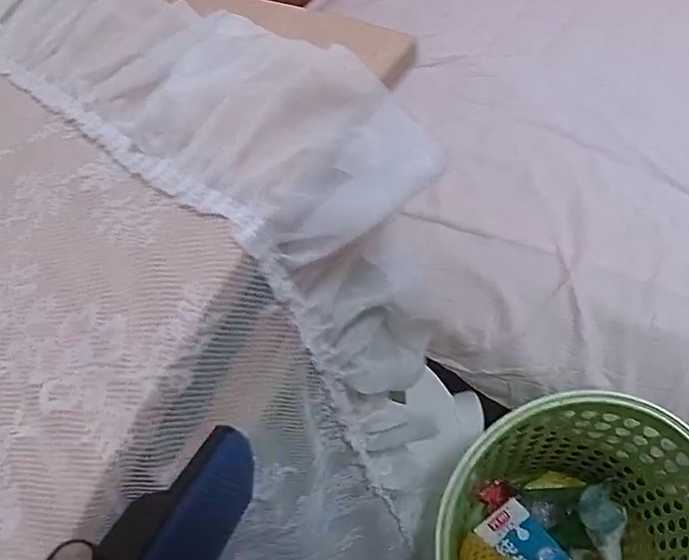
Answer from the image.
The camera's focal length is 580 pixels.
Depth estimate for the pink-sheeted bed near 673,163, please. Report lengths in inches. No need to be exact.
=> It's about 23 inches away.
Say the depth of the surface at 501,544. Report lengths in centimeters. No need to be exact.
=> 57 centimeters, roughly.
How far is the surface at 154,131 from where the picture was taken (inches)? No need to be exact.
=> 10 inches from the camera.
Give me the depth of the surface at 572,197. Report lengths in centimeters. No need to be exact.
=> The camera is 58 centimeters from the surface at 572,197.
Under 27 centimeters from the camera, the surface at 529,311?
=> no
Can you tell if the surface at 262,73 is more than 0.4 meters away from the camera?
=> no
